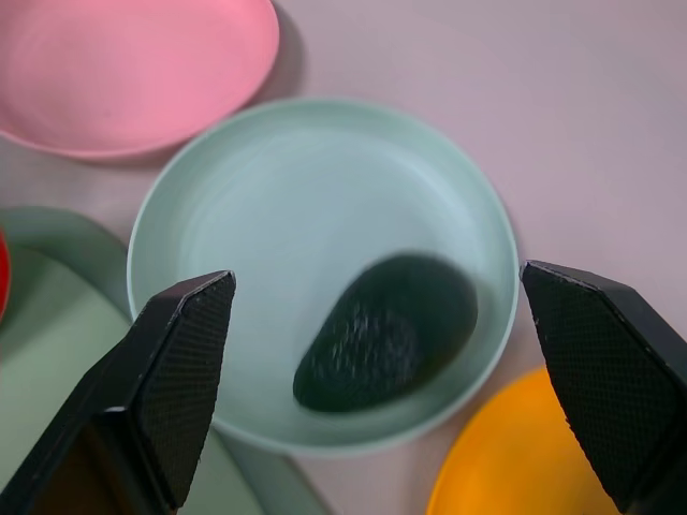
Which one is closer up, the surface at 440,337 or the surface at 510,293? the surface at 440,337
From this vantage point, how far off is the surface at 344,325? 18.0 cm
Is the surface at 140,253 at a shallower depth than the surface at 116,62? yes
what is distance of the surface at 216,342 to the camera 8.9 cm
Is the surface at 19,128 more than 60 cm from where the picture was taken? no
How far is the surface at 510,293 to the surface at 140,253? 18.6 cm
